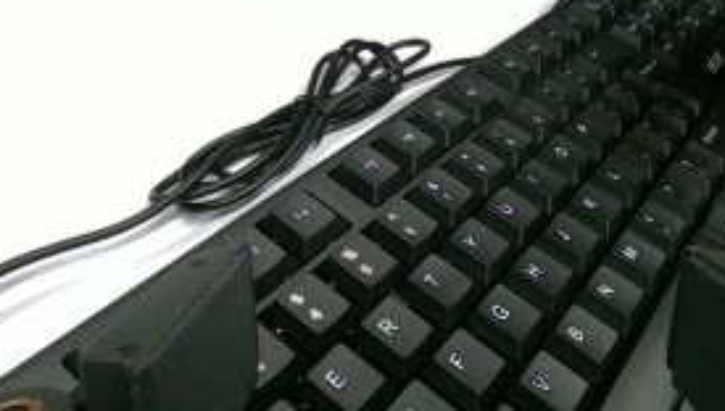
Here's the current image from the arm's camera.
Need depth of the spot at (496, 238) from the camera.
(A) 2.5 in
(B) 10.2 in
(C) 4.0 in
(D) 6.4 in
(D) 6.4 in
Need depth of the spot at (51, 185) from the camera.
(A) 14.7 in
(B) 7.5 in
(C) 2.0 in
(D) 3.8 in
(B) 7.5 in
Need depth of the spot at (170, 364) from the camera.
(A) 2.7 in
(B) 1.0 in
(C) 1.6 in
(A) 2.7 in
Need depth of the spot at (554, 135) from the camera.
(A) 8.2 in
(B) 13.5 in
(A) 8.2 in
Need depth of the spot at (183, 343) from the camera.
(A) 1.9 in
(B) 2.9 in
(B) 2.9 in
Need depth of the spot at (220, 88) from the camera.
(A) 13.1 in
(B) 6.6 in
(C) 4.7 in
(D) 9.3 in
(D) 9.3 in
